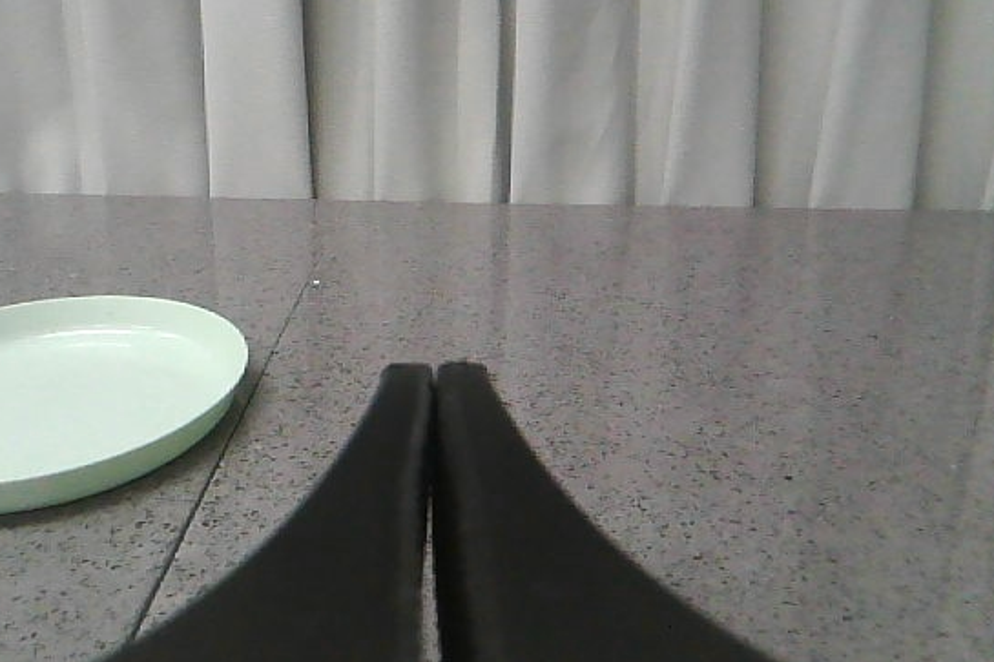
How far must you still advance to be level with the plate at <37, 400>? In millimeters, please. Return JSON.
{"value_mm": 269}

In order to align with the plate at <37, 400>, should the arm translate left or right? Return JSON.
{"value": "left"}

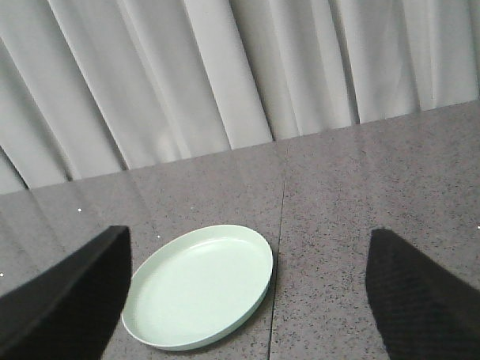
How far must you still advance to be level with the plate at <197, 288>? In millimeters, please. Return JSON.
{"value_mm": 282}

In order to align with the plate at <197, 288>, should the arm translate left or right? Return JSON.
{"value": "left"}

